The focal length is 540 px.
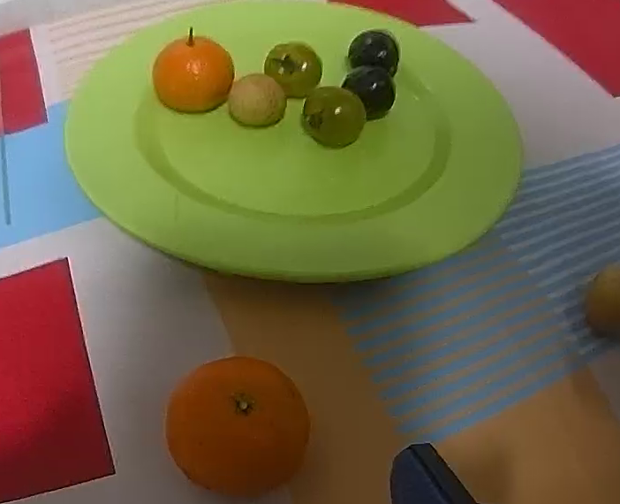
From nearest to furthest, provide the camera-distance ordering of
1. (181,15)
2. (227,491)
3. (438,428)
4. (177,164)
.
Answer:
1. (227,491)
2. (438,428)
3. (177,164)
4. (181,15)

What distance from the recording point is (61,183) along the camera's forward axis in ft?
0.759

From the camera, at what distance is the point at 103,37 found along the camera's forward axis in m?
0.304

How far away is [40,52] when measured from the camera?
292 millimetres

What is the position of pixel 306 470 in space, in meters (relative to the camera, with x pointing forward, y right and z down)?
(0.159, 0.001, 0.067)

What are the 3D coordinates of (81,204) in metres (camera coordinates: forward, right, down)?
(0.223, -0.099, -0.022)

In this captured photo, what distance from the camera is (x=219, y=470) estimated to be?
5.27 inches

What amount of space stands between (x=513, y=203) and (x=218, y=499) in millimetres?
183

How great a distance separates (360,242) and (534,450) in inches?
3.85

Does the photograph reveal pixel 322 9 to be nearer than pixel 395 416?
No

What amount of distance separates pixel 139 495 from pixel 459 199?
166 mm

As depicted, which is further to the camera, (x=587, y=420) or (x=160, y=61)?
(x=160, y=61)

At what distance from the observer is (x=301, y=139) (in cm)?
25.1

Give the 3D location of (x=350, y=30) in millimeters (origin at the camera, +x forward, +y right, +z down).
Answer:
(306, 29, -131)

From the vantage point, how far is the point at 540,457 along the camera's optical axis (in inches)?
6.58

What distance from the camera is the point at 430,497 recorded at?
94 millimetres

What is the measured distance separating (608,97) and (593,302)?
0.202m

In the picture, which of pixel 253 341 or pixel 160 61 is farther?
pixel 160 61

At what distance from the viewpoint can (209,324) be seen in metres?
0.190

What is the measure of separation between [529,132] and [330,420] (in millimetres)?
203

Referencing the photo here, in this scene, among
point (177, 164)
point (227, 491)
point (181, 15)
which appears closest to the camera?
point (227, 491)

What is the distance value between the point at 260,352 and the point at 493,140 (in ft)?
0.497

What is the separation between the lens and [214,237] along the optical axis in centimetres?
19.5
